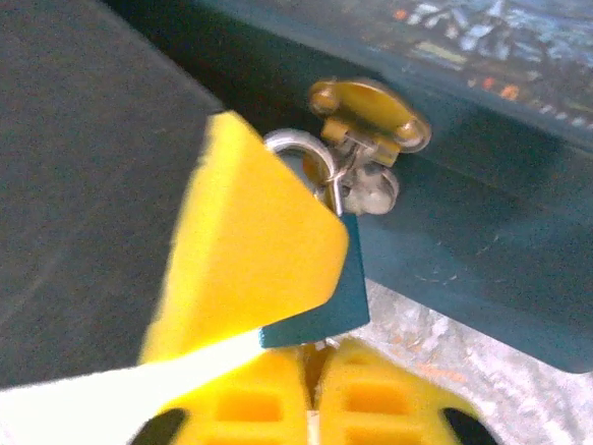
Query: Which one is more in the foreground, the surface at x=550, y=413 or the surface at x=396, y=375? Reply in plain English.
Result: The surface at x=396, y=375 is in front.
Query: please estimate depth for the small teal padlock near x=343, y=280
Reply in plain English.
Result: Depth: 8.1 cm.
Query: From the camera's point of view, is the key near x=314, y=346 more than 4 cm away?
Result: Yes
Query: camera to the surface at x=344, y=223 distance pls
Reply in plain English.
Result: I'd say 8.2 cm.
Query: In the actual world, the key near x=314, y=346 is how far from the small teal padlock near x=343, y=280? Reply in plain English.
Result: Close to 1.8 cm.
